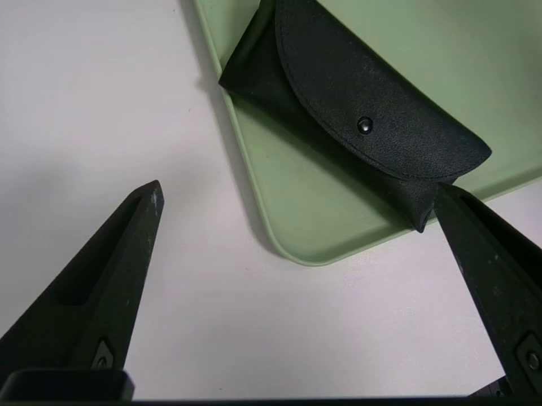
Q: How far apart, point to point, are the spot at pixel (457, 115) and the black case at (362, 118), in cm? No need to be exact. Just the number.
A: 11
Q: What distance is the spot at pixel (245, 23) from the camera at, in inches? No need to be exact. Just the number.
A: 9
